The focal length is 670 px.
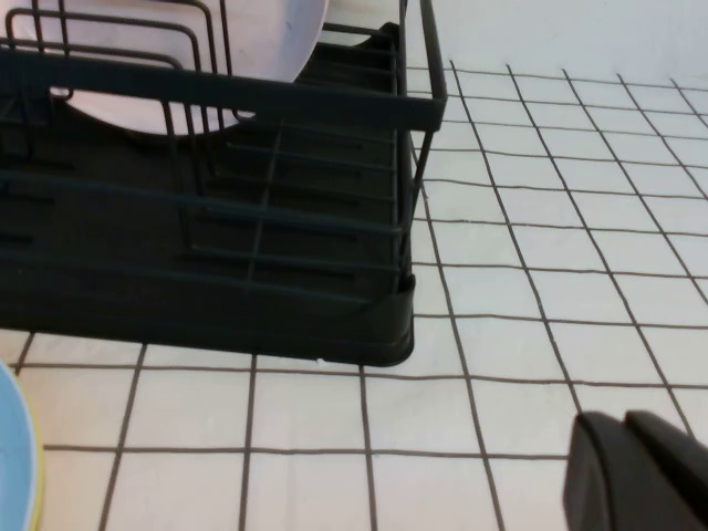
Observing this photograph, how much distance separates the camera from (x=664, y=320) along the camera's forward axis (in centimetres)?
37.7

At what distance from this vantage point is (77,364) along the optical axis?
31.0 cm

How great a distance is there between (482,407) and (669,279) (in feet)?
0.54

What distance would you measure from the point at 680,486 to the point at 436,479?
0.688 ft

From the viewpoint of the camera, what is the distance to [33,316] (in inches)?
12.35

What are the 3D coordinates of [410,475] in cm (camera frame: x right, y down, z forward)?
(2.8, 8.7, 29.0)

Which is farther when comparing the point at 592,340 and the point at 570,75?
the point at 570,75

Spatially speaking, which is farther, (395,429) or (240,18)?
(240,18)

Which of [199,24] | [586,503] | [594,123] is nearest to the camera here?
[586,503]

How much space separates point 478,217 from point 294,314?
16.3 centimetres

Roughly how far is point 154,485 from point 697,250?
34.9 cm

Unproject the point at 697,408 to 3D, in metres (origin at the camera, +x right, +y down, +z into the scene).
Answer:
(0.174, 0.067, 0.334)

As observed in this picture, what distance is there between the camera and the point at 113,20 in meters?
0.39

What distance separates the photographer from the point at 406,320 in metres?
0.32

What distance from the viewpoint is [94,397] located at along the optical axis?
0.982 ft

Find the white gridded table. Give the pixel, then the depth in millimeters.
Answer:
(531,278), 390 millimeters

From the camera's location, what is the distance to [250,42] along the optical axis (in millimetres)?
398

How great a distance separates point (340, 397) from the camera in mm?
314
